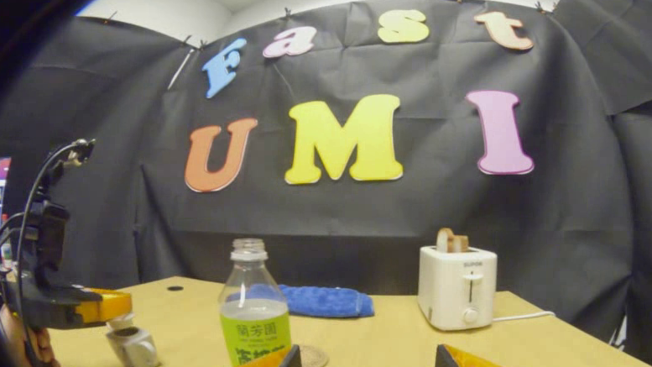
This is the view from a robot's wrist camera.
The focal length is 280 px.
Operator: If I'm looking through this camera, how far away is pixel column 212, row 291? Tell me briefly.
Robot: Along the camera's viewing axis, pixel column 212, row 291 is 68 cm out.
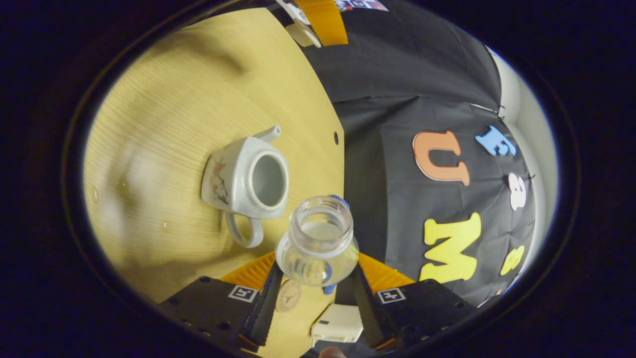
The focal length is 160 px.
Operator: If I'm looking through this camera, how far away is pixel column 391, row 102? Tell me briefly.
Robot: Along the camera's viewing axis, pixel column 391, row 102 is 66 cm out.
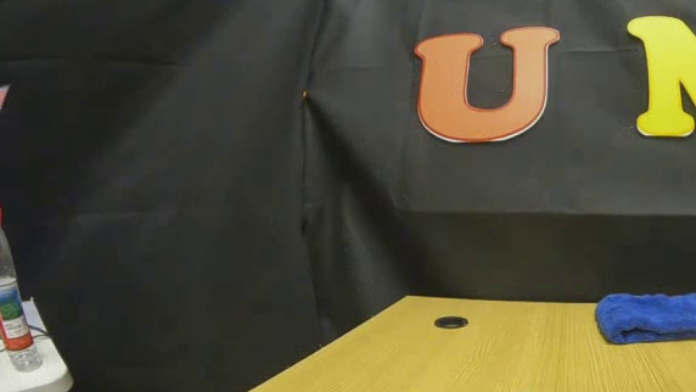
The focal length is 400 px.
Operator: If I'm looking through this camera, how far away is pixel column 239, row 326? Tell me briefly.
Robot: Along the camera's viewing axis, pixel column 239, row 326 is 73 cm out.
